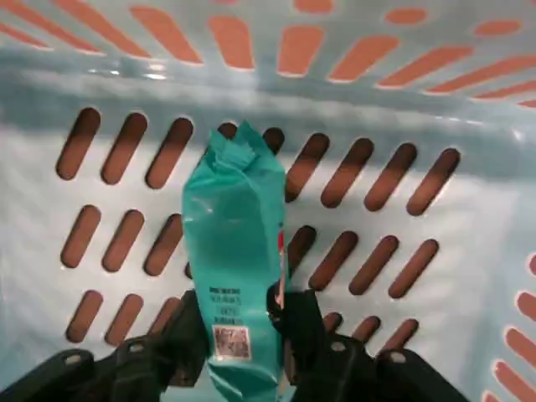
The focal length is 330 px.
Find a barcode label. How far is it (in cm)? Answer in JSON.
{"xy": [231, 339], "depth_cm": 11.6}
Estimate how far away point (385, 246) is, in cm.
17.0
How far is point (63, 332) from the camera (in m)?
0.18
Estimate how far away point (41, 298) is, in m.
0.17
